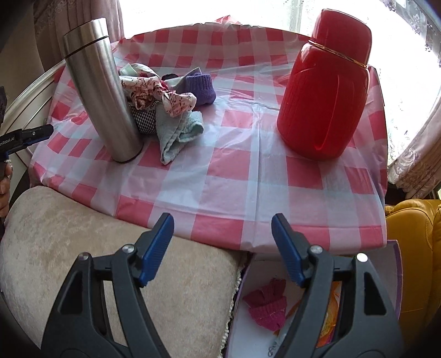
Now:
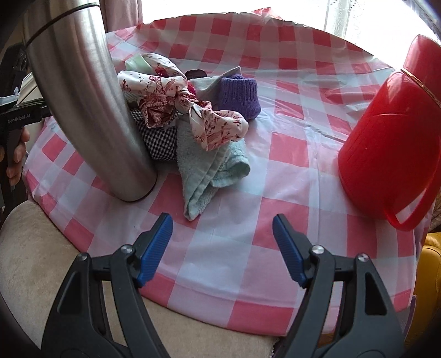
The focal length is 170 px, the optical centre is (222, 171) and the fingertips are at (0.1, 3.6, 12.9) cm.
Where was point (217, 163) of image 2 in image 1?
[181, 126]
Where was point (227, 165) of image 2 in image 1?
[189, 129]
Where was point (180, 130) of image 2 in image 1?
[157, 110]
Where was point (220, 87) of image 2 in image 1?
[185, 83]
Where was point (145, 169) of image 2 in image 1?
[135, 137]
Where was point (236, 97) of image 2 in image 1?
[195, 88]
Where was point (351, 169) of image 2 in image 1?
[285, 124]
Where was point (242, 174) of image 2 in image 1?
[198, 133]
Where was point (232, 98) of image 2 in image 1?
[193, 89]
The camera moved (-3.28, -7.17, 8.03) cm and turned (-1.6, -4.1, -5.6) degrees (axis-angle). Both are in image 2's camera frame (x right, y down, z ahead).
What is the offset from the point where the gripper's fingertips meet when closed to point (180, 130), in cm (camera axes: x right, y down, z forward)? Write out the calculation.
Match in image 1: (157, 110)
Lens distortion: too large to triangulate
Estimated depth ~ 17.4 cm
Right of the camera ~ -4.5 cm
Down from the camera ~ -4.4 cm
From the fingertips = (right, down, depth) - fingertips = (-4.5, -4.4, 17.4) - (0.1, 3.6, 12.9) = (-4.6, -8.0, 4.5) cm
Between the fingers? no
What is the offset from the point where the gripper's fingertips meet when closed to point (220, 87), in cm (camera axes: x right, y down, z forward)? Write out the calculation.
Match in image 1: (185, 83)
Lens distortion: too large to triangulate
Estimated depth ~ 22.7 cm
Right of the camera ~ -0.4 cm
Down from the camera ~ -12.4 cm
From the fingertips = (right, down, depth) - fingertips = (-0.4, -12.4, 22.7) - (0.1, 3.6, 12.9) = (-0.5, -16.0, 9.8) cm
Between the fingers? no
